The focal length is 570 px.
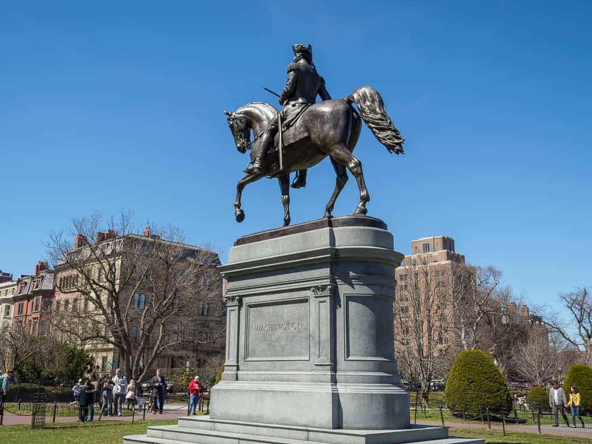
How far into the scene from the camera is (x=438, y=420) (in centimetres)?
2343

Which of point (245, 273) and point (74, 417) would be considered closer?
point (245, 273)

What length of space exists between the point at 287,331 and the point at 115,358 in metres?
63.1

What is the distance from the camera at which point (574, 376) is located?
96.1ft

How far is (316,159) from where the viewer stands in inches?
523

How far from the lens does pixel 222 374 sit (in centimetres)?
1278

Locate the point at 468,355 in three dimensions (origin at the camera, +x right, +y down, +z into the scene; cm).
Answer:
(756, 586, 2510)

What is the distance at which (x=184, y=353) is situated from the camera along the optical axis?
67.2 metres

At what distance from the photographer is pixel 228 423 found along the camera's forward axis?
1146cm

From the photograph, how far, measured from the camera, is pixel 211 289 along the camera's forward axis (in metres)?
43.6

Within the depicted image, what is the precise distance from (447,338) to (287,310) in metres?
48.1

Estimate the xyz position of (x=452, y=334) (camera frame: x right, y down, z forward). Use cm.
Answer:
(1483, 1070, 5428)

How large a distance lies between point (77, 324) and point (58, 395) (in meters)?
6.43

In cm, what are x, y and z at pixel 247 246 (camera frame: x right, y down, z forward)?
(-112, 56, 1310)

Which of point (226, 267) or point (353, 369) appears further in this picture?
point (226, 267)

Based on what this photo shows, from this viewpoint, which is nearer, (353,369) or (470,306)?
(353,369)

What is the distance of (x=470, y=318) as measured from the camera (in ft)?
191

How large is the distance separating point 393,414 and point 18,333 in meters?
53.4

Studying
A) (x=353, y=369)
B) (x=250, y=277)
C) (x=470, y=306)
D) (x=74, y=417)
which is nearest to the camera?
(x=353, y=369)

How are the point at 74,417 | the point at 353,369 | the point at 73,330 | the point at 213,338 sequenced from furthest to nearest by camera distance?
1. the point at 213,338
2. the point at 73,330
3. the point at 74,417
4. the point at 353,369

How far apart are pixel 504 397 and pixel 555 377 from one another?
38743 millimetres

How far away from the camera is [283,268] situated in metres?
12.1

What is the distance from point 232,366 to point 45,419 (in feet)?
42.1
